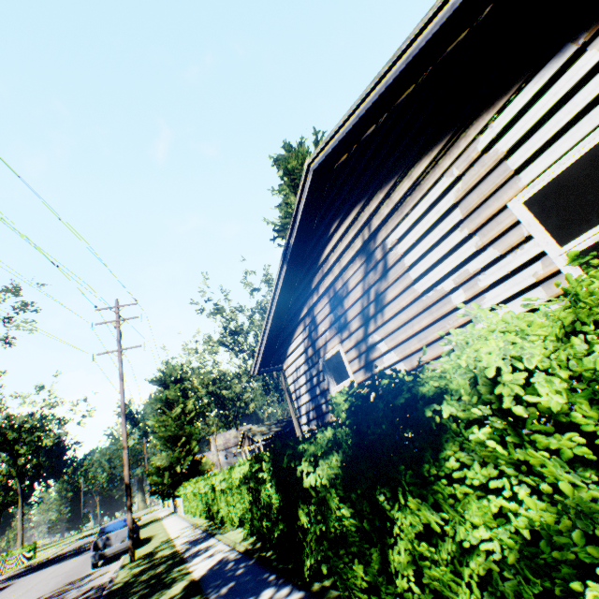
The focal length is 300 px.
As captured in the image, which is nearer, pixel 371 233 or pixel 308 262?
pixel 371 233

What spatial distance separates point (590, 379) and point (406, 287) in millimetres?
3263

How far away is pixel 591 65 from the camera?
276 centimetres

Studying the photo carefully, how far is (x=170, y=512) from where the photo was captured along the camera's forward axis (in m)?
32.7

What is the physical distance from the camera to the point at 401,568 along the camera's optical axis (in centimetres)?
287

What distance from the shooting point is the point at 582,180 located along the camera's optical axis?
4.91m

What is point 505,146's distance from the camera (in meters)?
3.42

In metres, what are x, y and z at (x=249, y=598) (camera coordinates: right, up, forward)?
(-0.81, -4.81, 4.82)

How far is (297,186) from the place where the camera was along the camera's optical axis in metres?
18.5

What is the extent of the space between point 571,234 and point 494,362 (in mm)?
7590

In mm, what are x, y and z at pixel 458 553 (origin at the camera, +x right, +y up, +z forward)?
(1260, -2018, 2379)

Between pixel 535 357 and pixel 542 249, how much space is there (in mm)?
2048

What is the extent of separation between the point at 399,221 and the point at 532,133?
1931mm

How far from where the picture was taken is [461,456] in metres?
2.29

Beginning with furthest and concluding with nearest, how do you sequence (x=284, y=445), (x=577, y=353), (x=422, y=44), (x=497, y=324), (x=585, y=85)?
(x=284, y=445)
(x=422, y=44)
(x=585, y=85)
(x=497, y=324)
(x=577, y=353)

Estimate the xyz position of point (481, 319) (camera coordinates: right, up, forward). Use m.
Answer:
(1.37, -0.15, 2.25)

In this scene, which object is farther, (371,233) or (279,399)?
(279,399)

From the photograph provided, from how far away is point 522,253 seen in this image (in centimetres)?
336

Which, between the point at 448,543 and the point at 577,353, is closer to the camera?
the point at 577,353

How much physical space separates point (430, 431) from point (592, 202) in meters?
6.39

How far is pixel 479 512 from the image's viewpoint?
87.8 inches

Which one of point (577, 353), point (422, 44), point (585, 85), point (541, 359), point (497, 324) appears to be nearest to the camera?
point (577, 353)

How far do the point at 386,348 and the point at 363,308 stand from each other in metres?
0.88
